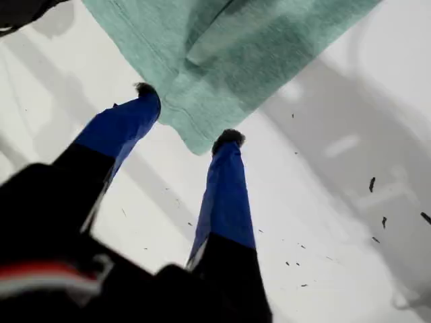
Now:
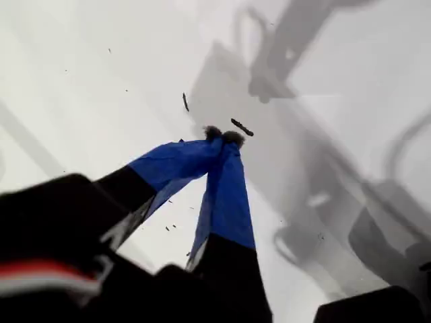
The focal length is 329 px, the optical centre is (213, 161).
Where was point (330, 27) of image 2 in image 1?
out of view
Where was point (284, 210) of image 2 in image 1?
out of view
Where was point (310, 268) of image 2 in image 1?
out of view
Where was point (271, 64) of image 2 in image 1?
out of view
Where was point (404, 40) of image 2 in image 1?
out of view
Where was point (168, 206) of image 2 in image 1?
[303, 247]
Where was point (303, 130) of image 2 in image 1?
out of view
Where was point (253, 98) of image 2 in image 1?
out of view
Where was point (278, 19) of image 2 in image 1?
out of view
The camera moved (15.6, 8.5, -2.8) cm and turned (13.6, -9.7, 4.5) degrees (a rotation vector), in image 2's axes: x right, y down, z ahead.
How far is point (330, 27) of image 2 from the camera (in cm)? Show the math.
Same point in image 1: out of view, so can't triangulate
Depth by eye ≈ 14.4 cm
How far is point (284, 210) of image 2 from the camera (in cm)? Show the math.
Same point in image 1: out of view, so can't triangulate
Depth by eye ≈ 19.7 cm
